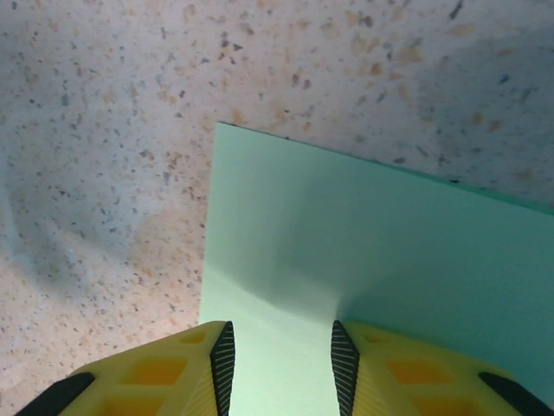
I wonder if pixel x=124, y=306 is further away from the camera than pixel x=383, y=279. Write 1 for yes and 0 for no.
Answer: 1
how far away is pixel x=61, y=34 from the camera in this shot
(in centimetres) Roughly is fine. Digits only.
Answer: 12
Pixel x=365, y=28 — depth in centimetres? Roughly is fine. Digits only.
Answer: 7
Between pixel x=174, y=266 and pixel x=238, y=101, which is at greater depth?
Answer: pixel x=174, y=266
Compute the depth of pixel x=452, y=170 in camera coordinates. (in centimetres) Roughly is fine. Digits only.
Answer: 7
Let me check the distance from pixel x=238, y=101 to pixel x=452, y=170. (in centimetres) Roughly is fine. Digits only.
Answer: 6
